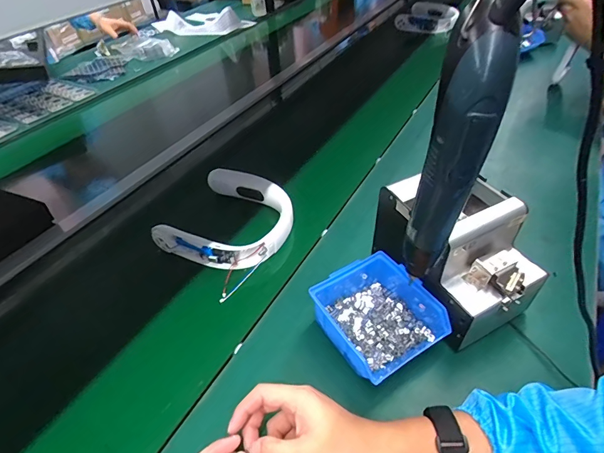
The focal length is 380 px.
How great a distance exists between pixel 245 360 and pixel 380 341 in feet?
0.561

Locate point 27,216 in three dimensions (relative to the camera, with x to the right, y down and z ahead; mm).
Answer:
(-573, -22, 790)

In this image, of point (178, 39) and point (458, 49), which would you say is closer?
point (458, 49)

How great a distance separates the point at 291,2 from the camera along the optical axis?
80.71 inches

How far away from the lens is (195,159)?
5.258ft

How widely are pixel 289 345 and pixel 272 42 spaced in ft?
6.109

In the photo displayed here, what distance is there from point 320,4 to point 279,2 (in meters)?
0.608

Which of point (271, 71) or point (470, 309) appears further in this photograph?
point (271, 71)

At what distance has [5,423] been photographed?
3.006 ft

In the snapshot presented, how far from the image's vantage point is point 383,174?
0.729 m

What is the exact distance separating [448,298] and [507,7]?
1.085ft

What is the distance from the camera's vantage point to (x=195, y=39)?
5.354 ft

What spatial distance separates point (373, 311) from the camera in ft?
1.650

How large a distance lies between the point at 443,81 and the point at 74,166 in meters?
1.979

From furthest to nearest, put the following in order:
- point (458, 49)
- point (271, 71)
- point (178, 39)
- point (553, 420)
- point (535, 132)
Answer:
point (271, 71) > point (178, 39) > point (535, 132) > point (553, 420) > point (458, 49)

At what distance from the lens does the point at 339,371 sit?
460 mm

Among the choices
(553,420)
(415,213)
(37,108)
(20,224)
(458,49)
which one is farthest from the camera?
(37,108)

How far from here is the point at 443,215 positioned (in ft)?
0.871

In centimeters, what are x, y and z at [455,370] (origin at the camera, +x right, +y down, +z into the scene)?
(18.8, 17.6, 46.2)

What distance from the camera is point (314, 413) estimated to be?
349mm

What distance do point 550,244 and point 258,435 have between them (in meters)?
0.538

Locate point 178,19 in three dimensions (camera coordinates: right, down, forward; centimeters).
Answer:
(-54.4, -91.7, 166.9)

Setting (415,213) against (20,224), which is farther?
(20,224)
